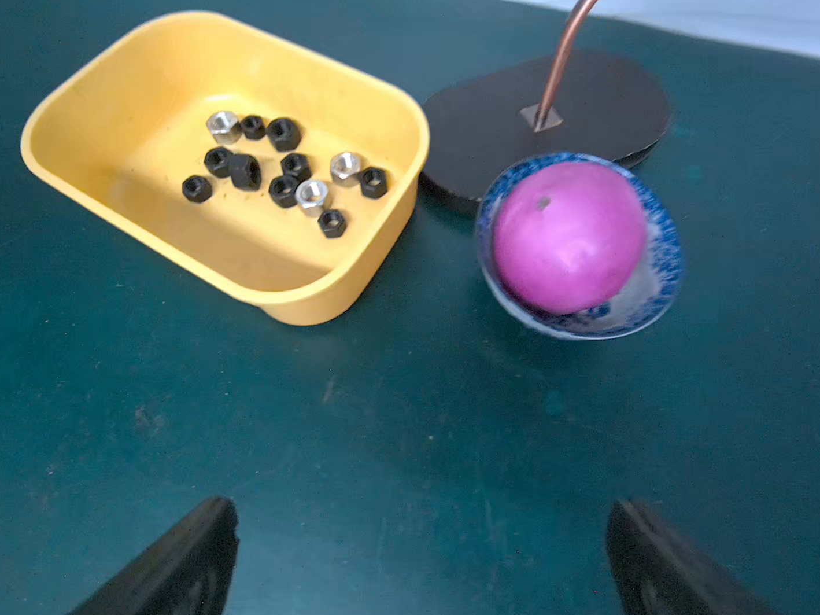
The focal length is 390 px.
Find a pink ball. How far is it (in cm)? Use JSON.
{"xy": [571, 225], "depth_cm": 20.4}
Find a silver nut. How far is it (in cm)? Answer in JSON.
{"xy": [347, 165], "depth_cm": 31.5}
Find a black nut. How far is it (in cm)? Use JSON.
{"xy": [285, 136], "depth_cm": 31.6}
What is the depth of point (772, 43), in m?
0.39
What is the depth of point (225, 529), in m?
0.09
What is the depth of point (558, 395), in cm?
24.7
